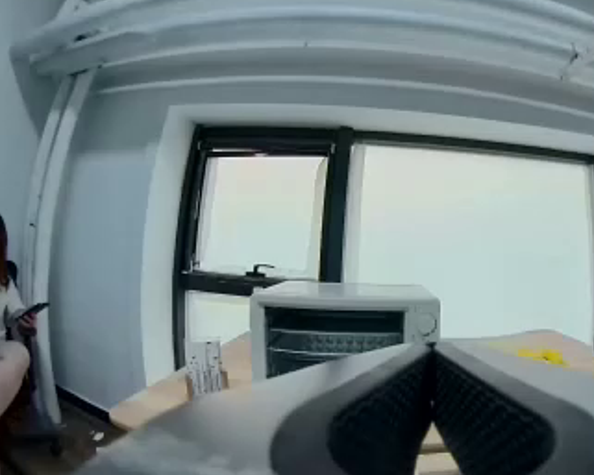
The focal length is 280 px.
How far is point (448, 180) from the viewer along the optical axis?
135.3cm

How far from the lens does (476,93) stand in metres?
1.03

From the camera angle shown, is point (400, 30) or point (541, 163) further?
point (541, 163)

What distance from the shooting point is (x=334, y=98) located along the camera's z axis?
1.24 meters

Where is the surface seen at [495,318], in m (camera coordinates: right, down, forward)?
(1.030, 0.497, 1.249)

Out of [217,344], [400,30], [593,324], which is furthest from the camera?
[593,324]

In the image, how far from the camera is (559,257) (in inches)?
44.58

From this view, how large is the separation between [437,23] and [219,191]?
146.7 centimetres

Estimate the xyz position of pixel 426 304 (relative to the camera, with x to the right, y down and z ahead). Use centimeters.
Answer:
(26.6, 15.3, 55.5)

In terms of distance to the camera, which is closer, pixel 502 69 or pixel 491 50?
pixel 491 50

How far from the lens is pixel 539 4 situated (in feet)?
1.65

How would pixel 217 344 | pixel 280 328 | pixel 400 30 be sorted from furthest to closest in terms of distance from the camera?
pixel 400 30
pixel 217 344
pixel 280 328

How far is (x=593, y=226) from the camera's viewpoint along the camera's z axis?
1050 millimetres

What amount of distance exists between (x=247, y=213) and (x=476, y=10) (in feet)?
4.98

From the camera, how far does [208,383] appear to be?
71.3 centimetres

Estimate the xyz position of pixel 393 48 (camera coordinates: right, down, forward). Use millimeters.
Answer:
(353, -818, 992)

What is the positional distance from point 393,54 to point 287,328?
1.20 meters

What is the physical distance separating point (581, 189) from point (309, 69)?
5.891ft

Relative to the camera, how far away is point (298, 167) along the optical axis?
160.5 centimetres

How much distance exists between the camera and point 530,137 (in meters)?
1.07

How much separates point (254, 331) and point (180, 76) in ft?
4.83

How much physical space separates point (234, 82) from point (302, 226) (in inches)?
33.34

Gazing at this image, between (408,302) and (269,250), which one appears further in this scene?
(269,250)
